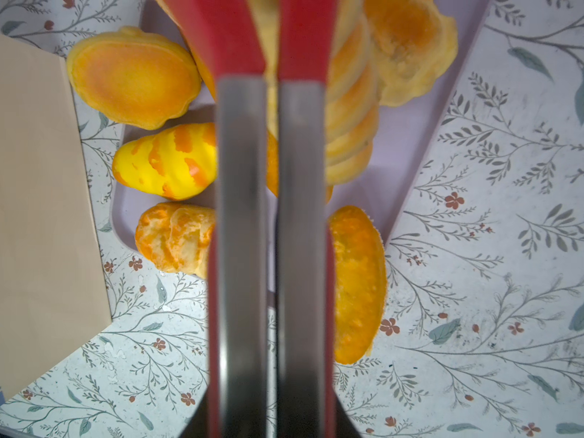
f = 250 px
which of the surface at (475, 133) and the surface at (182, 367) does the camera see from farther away The surface at (182, 367)
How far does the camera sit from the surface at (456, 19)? 20.0 cm
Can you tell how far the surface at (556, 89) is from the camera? 20.8 cm
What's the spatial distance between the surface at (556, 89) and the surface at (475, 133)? 6.1 cm
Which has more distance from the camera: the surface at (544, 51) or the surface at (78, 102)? The surface at (78, 102)
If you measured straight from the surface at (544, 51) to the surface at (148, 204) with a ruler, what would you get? 36.6 cm
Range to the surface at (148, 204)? 24.8 cm
